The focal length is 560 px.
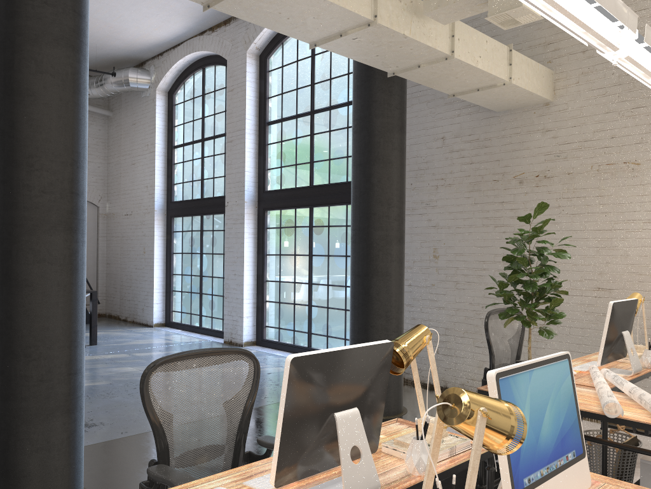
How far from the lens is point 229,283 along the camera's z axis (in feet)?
30.7

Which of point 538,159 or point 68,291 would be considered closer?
point 68,291

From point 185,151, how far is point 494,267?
7.13m

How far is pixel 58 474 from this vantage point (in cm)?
320

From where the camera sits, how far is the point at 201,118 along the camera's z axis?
34.6 feet

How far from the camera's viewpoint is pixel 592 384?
3.37m

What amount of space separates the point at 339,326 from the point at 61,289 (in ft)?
16.8

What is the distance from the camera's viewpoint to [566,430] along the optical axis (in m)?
1.71

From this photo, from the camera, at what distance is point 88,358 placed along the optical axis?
791cm

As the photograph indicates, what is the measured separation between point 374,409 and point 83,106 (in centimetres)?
255

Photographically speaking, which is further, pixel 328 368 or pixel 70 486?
pixel 70 486

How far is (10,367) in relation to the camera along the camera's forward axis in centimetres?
309

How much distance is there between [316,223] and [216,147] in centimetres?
305

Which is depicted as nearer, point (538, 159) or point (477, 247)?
point (538, 159)

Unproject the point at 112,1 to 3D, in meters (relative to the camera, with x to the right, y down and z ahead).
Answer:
(-3.35, -3.94, 8.85)

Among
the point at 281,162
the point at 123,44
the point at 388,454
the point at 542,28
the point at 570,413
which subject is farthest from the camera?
the point at 123,44

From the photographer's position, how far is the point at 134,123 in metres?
11.9

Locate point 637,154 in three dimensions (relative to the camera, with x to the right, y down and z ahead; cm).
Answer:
(272, -86, 491)

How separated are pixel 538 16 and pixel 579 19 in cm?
139

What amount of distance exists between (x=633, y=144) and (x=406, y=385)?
3.43 meters

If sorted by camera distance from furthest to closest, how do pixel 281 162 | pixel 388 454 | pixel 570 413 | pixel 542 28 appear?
pixel 281 162, pixel 542 28, pixel 388 454, pixel 570 413

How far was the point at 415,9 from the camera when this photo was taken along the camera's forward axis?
3.91 meters

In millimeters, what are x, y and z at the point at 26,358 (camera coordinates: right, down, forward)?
(-1646, 580, 3102)
